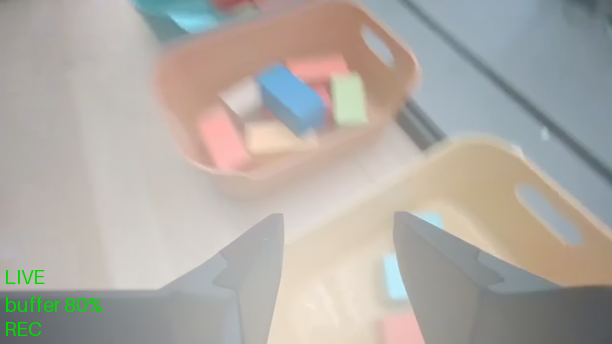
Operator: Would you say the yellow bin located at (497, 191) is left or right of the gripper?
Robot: right
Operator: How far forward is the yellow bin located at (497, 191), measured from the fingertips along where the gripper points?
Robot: 11.4 centimetres
